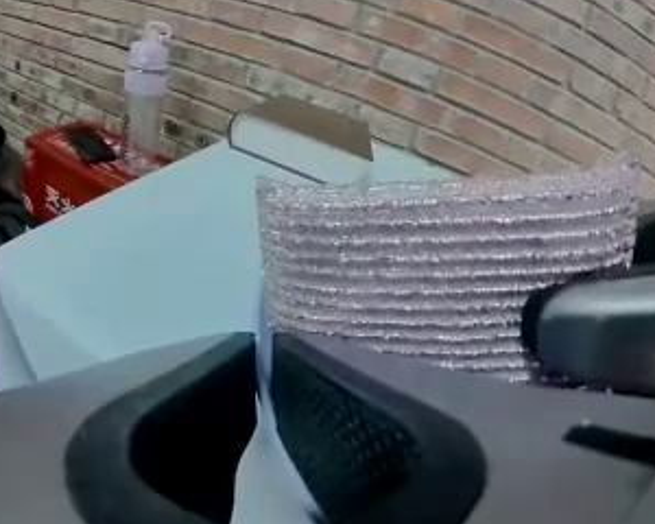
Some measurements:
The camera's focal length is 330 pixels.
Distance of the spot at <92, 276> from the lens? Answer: Around 148 millimeters
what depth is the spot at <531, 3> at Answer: Around 469 millimeters
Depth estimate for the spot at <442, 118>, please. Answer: Around 608 millimeters
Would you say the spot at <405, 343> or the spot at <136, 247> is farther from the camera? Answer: The spot at <136, 247>
